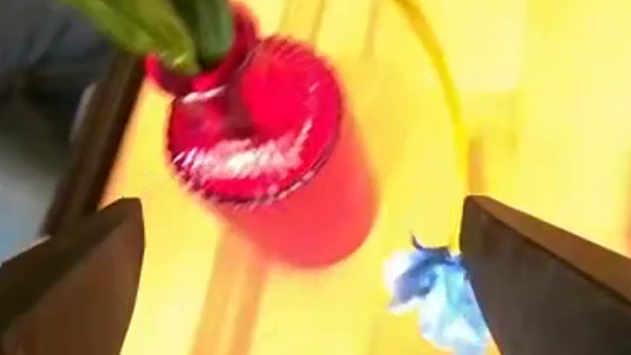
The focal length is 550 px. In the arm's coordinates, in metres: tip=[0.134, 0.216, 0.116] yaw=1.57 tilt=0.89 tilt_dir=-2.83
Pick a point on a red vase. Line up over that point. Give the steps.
Red vase: at (268, 148)
Spot straight below the gripper: (401, 315)
Error right in the picture ≈ -0.018 m
Error up in the picture ≈ 0.031 m
Picture right, in the arm's axes = (cos(yaw), sin(yaw)) = (cos(1.57), sin(1.57)) = (0.001, 1.000)
Picture up, in the arm's axes = (-sin(yaw), cos(yaw)) = (-1.000, 0.001)
Move = error right · picture right + error up · picture up = -0.018 · (0.001, 1.000) + 0.031 · (-1.000, 0.001) = (-0.031, -0.018) m
Goal = tip + move = (0.134, 0.216) + (-0.031, -0.018) = (0.103, 0.198) m
Distance to move = √((-0.031)² + (-0.018)²) = 0.036 m
Lined up before moving (within 0.02 m)? 0.036 ≥ 0.02, so no
